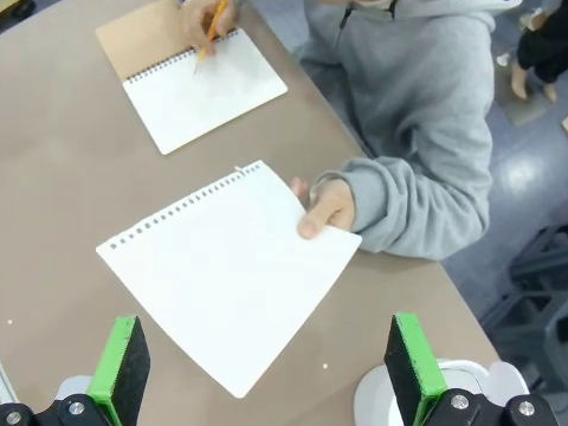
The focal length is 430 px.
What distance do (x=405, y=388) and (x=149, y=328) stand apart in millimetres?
452

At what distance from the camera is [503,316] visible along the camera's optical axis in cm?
137.9

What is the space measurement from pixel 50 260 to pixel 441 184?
1.780ft

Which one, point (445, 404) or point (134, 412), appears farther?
point (134, 412)

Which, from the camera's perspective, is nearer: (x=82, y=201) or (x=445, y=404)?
(x=445, y=404)

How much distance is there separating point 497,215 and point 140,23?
153.5cm

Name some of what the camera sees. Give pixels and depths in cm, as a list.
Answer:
- pencil [218, 13]: 57.5 cm
- bench [33, 156]: 55.8 cm
- notebook [195, 90]: 61.3 cm

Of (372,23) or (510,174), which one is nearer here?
(372,23)

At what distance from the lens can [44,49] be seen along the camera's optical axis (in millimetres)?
615

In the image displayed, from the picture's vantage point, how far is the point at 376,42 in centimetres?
57.3

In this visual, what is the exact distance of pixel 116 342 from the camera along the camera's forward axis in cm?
12.0

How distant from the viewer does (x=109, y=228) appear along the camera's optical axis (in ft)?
1.776

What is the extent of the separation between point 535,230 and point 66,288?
177.4cm

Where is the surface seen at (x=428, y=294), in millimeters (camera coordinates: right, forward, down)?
(200, 562, 112)

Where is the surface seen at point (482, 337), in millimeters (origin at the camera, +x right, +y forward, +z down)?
(283, 552, 178)

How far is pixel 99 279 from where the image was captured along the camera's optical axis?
0.520 meters

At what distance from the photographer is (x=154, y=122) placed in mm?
592

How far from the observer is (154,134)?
1.924 ft
